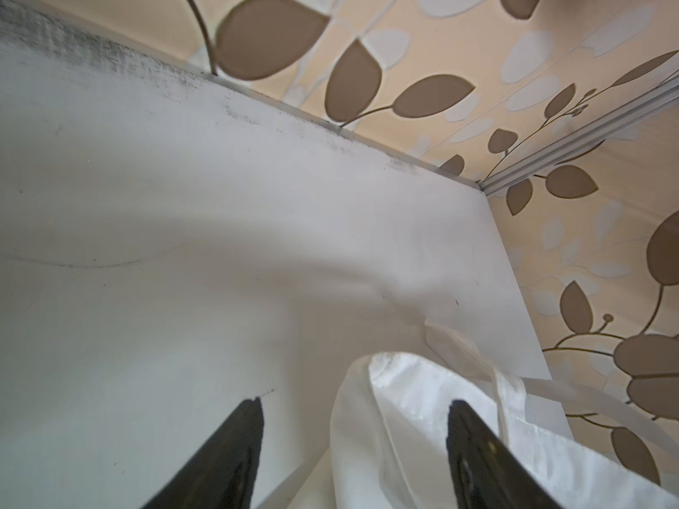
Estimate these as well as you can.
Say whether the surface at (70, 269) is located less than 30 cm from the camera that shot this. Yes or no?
yes
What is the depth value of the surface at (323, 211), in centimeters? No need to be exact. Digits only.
28
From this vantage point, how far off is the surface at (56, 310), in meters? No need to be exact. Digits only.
0.14
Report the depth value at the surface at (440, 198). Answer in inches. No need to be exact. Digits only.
19
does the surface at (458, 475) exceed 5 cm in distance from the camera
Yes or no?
yes
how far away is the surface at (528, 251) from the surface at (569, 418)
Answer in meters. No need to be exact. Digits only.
0.37
